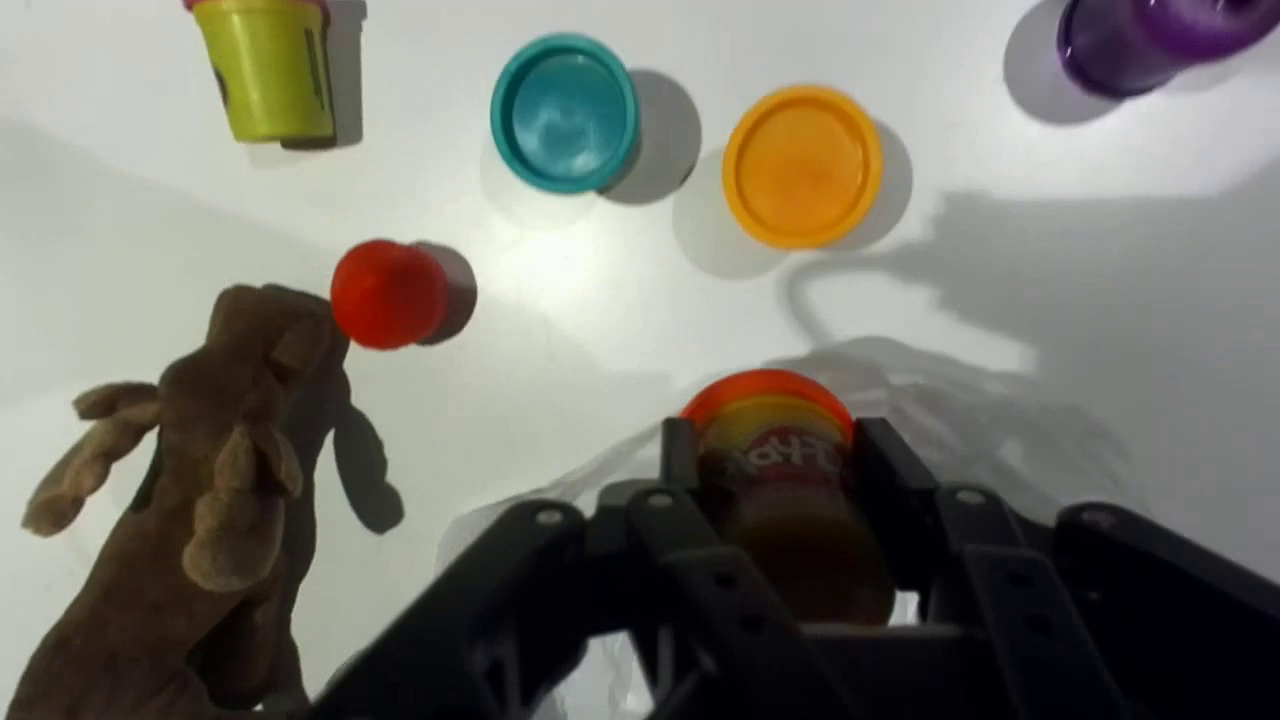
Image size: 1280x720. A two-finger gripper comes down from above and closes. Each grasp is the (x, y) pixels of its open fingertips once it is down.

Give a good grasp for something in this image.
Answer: [[390, 216], [416, 367]]

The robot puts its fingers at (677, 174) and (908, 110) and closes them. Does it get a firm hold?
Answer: Yes

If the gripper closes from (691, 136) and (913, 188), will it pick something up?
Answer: Yes

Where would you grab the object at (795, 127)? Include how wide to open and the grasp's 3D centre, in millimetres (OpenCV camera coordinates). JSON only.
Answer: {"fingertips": [[707, 130], [886, 225]], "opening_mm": 72, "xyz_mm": [55, -67, 263]}

